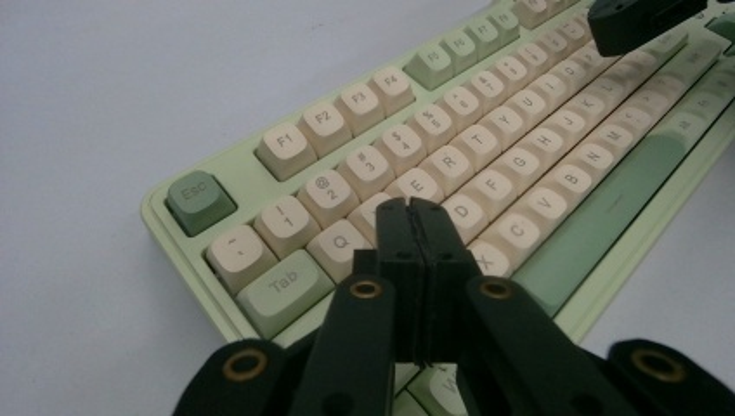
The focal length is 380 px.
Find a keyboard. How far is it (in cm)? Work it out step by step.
Pixel: (560, 143)
Edge pixels: (169, 178), (710, 165)
Size in the image = √((710 − 169)² + (178 − 165)²) = 541 px
Actual size ≈ 23.6 cm
Depth = focal length × actual size ÷ size in the image = 380 × 23.6 ÷ 541 = 16.6 cm
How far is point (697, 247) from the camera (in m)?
0.17
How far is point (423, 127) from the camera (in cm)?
15.8
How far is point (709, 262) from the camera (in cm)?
16.7
